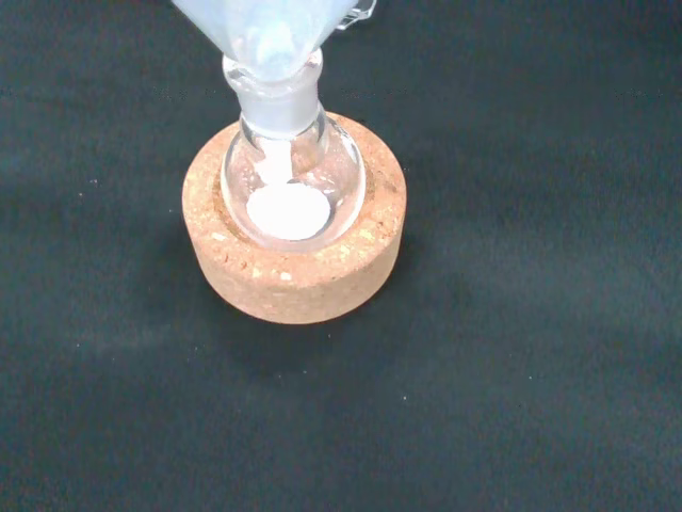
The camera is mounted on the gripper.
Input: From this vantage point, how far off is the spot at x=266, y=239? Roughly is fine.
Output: roughly 22 centimeters
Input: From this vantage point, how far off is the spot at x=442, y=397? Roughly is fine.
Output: roughly 22 centimeters
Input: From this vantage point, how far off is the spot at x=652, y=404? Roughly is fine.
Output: roughly 22 centimeters
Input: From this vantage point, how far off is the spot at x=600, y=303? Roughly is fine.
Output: roughly 24 centimeters
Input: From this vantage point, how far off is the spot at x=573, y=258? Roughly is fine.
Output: roughly 25 centimeters
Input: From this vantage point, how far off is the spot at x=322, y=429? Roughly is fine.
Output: roughly 22 centimeters
